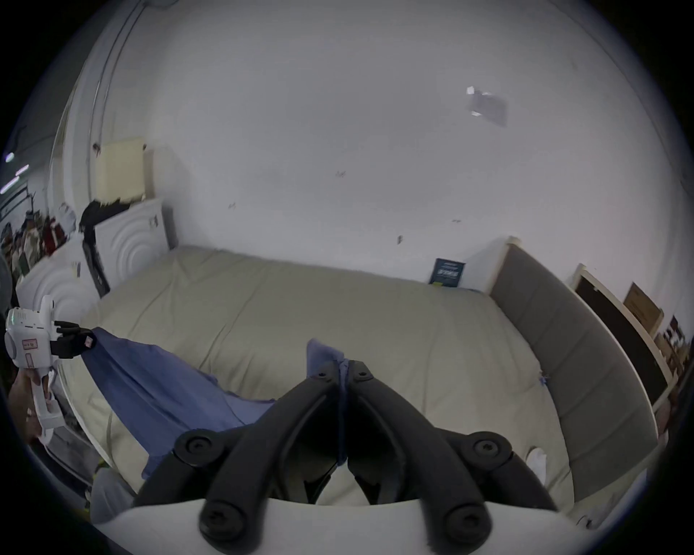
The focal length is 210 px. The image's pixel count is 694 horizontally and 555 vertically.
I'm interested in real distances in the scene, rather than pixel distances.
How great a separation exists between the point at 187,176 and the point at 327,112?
0.992 m

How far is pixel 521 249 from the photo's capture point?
2.458 ft

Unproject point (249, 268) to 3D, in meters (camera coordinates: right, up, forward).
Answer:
(-0.485, 0.047, 0.950)

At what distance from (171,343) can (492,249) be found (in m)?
1.493

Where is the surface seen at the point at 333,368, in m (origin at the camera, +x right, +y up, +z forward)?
(-0.007, -0.047, 0.100)

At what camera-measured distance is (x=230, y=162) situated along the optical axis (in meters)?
0.922

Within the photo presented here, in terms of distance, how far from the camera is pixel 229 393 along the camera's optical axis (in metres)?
0.406

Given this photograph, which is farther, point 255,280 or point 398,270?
point 398,270

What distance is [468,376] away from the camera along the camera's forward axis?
506mm

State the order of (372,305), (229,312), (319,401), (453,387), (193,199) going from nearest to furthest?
(319,401) < (453,387) < (229,312) < (372,305) < (193,199)

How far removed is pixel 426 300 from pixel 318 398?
0.865 m

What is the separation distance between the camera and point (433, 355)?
0.585 meters

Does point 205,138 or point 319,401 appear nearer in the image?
point 319,401

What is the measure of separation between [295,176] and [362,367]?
3.390ft

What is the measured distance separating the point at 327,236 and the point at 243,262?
47.0 cm

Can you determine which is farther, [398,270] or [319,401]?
[398,270]

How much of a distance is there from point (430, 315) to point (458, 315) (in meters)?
0.138

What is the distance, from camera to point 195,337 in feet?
1.736

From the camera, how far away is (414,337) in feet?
2.148

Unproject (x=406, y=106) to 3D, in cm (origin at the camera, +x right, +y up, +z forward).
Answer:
(26.8, 78.3, 69.6)

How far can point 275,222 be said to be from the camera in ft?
3.461

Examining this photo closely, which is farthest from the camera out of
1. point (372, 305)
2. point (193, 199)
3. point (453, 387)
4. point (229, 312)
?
point (193, 199)

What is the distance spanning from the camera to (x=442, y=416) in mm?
405
